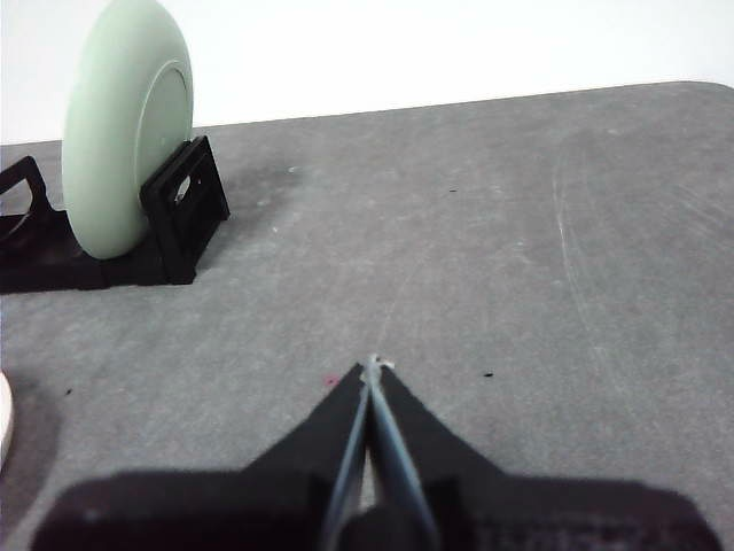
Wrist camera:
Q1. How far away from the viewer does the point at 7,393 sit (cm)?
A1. About 28.3 centimeters from the camera.

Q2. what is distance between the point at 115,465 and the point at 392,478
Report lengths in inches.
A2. They're about 9.0 inches apart.

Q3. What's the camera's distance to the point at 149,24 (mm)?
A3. Roughly 334 millimeters from the viewpoint.

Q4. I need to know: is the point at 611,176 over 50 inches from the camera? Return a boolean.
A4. False

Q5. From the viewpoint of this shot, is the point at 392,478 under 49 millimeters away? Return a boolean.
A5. False

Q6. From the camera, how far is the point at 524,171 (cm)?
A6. 50.0 centimeters.

